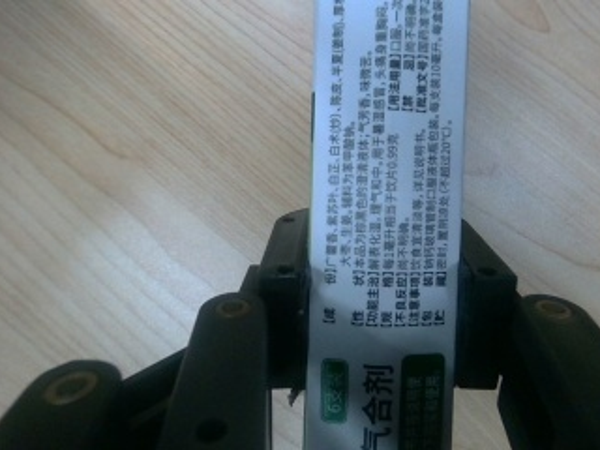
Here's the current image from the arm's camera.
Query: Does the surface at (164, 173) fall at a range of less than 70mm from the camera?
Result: No
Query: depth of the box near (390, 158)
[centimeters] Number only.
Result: 7.8
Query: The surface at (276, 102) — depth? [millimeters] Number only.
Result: 167
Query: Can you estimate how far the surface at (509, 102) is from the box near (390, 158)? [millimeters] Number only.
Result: 116
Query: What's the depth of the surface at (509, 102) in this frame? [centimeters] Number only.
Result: 16.3
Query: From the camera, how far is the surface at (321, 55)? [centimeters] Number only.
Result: 7.8
